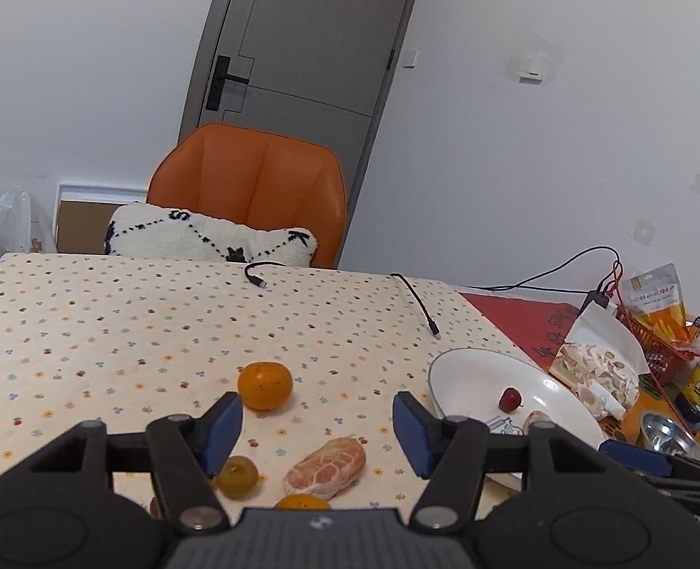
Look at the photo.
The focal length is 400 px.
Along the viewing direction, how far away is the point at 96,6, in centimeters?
104.6 centimeters or so.
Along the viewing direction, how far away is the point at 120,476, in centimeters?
20.1 centimeters or so.
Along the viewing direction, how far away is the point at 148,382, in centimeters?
28.7 centimeters or so.
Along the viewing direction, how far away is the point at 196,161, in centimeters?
88.3 centimeters or so.
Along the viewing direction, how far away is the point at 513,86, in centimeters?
113.8 centimeters or so.
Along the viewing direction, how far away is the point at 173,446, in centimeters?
7.9 centimeters or so.
